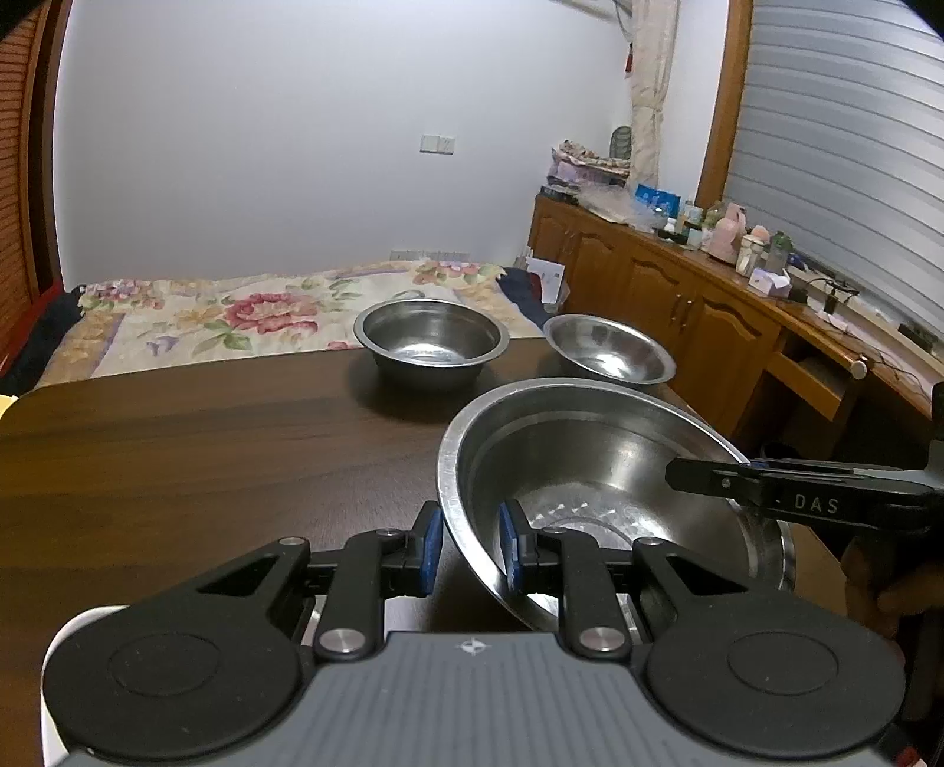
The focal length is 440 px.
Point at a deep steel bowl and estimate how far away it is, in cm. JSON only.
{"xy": [431, 339], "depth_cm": 41.9}
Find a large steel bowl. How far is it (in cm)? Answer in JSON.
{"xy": [590, 490], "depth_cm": 23.8}
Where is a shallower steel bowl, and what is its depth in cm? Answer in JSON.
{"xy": [608, 348], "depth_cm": 45.5}
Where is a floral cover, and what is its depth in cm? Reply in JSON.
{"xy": [236, 312], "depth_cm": 102.7}
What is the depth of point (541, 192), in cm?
215.1
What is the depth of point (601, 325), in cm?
45.1
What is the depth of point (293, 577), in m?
0.081
